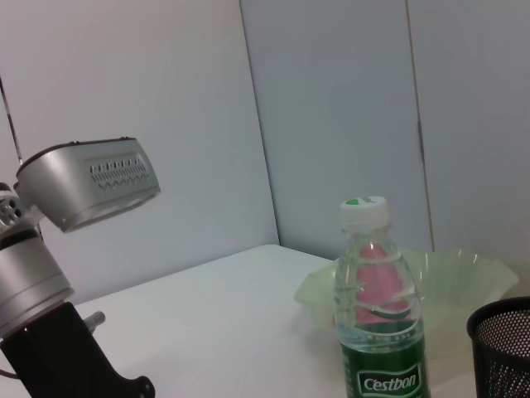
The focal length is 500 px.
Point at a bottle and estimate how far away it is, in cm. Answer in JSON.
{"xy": [381, 332], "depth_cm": 33.8}
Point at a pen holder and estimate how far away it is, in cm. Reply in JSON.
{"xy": [501, 340], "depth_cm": 32.8}
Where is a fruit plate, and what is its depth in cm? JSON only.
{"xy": [464, 274], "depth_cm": 56.5}
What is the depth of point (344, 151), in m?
0.76
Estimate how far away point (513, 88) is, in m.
0.49
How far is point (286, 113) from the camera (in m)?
0.87
